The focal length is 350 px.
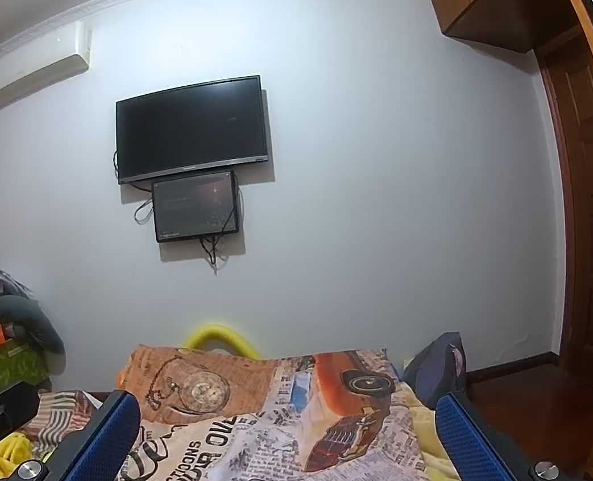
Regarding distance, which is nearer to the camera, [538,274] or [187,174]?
[187,174]

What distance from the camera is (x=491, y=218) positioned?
174.5 centimetres

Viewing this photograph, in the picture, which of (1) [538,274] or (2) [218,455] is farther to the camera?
(1) [538,274]

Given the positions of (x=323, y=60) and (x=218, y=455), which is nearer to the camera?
(x=218, y=455)

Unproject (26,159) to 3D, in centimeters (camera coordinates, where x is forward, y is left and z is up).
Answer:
(155.5, 153.3, 54.2)

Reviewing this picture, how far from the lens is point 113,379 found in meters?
1.614

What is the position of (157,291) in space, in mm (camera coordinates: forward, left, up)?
(1631, 689, -238)

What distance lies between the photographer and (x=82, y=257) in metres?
1.594

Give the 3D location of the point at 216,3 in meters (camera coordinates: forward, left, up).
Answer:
(1.618, 0.424, 1.362)

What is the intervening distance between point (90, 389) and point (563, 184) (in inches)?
119.85

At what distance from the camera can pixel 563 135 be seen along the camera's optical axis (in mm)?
1607

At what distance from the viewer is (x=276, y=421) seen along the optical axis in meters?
0.685

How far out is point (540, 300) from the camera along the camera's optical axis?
1.792 m

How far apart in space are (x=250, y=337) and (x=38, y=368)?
122.2cm

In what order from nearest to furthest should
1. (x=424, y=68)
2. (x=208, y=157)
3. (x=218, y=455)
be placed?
1. (x=218, y=455)
2. (x=208, y=157)
3. (x=424, y=68)

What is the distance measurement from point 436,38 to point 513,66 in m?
0.567

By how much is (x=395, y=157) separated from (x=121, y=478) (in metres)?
1.698

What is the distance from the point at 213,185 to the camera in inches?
61.76

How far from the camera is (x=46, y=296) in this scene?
1576 millimetres

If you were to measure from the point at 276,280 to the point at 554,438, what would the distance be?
1.585m

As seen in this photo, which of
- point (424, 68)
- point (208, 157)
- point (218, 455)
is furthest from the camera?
point (424, 68)

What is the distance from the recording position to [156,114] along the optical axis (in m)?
1.541

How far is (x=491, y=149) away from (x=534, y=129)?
1.418 feet
